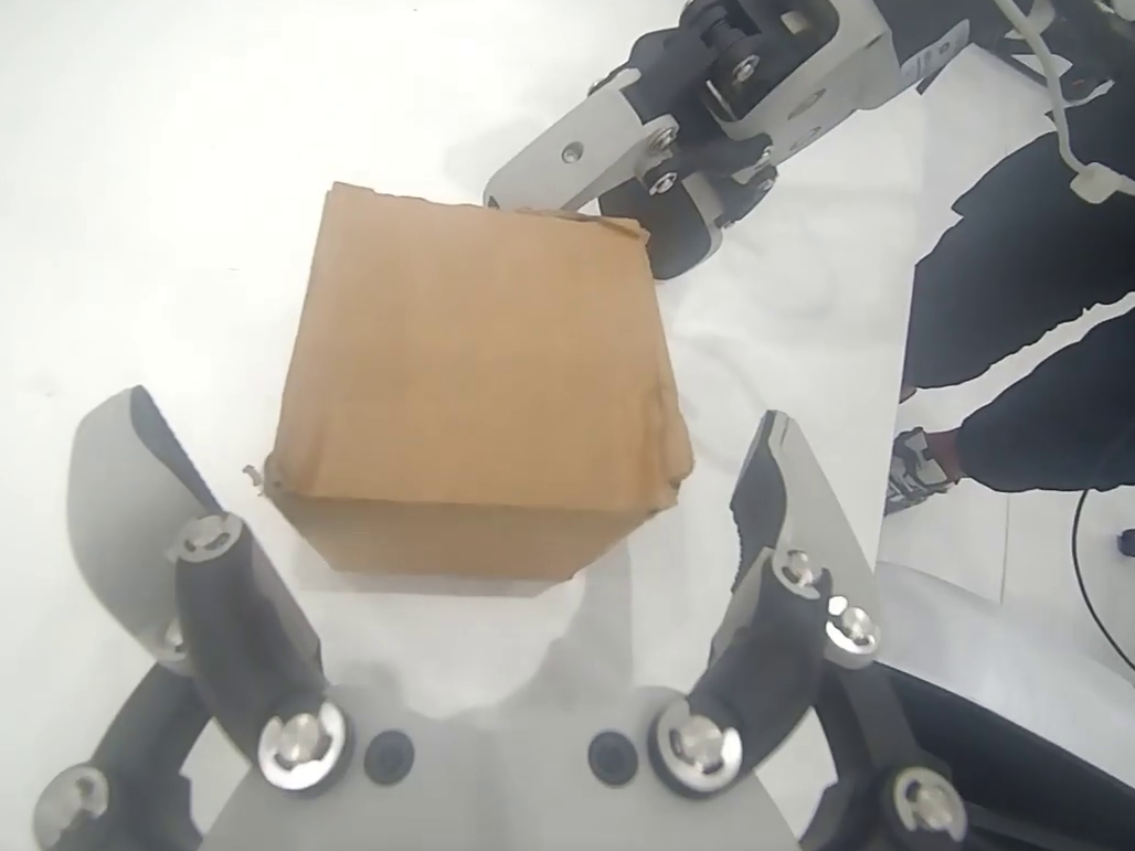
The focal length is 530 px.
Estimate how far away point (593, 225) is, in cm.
14.3
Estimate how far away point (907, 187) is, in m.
0.325
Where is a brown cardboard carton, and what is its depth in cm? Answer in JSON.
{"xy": [481, 414], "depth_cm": 10.7}
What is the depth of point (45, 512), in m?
0.159
